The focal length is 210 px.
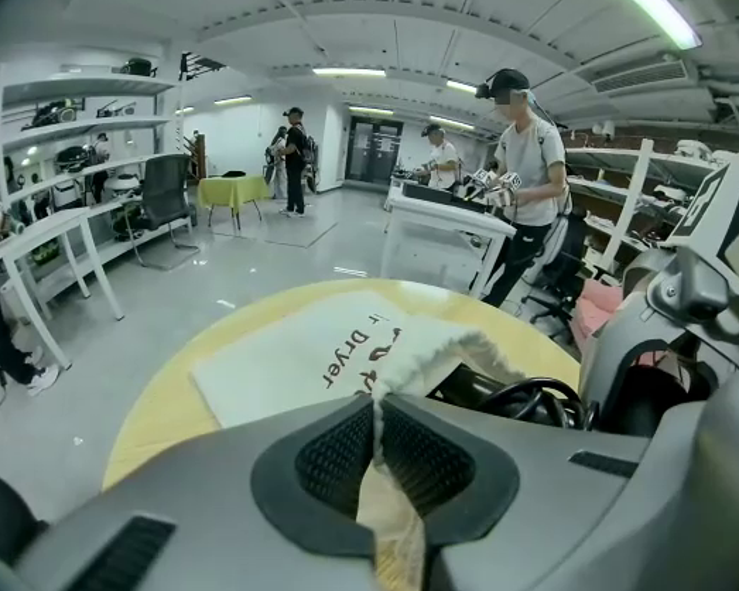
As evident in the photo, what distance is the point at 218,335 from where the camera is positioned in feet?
0.78

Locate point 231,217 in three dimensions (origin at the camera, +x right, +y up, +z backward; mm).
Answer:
(-2272, 1278, -3047)

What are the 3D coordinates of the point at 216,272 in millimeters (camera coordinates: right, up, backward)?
(-1384, 208, -1706)

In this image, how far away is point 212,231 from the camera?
2.46 m

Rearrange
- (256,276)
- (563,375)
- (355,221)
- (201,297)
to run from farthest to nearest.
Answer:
(355,221)
(256,276)
(201,297)
(563,375)

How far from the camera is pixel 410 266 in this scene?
3.468ft

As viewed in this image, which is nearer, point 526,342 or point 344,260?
point 526,342

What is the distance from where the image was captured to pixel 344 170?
5878 millimetres

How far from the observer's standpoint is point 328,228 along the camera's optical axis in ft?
9.96

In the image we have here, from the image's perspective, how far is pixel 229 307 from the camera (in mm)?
1384

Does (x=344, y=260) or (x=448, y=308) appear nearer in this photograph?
(x=448, y=308)

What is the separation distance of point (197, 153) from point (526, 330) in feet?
23.47

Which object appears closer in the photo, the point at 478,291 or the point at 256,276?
the point at 478,291

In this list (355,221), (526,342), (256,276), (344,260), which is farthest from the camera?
(355,221)

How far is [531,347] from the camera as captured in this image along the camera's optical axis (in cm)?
30.2

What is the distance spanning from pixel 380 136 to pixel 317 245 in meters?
4.88

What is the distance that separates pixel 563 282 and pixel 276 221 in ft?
12.02

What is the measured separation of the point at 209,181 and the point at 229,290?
183.8cm

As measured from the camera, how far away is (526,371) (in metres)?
0.26

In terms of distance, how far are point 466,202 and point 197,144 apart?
6.69m

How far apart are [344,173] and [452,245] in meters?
5.95

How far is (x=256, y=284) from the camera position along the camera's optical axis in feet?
5.42

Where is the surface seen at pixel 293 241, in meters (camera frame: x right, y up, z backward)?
(-0.936, 0.666, -2.500)
